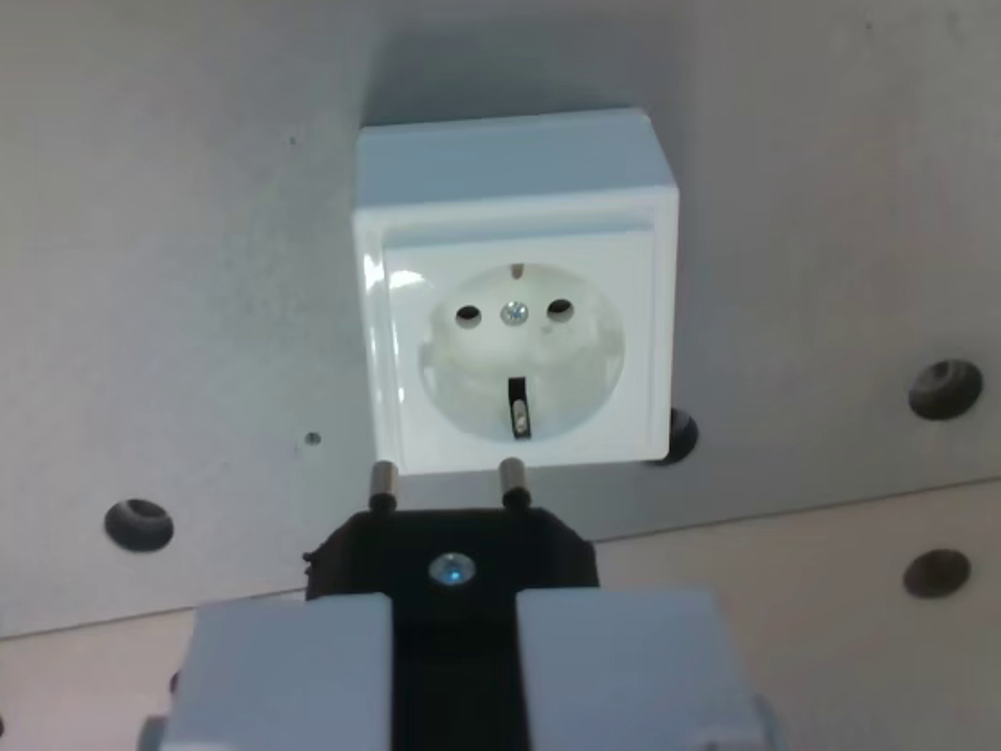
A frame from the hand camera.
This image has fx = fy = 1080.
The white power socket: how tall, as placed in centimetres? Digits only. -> 4.8
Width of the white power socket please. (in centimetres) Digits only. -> 6.1
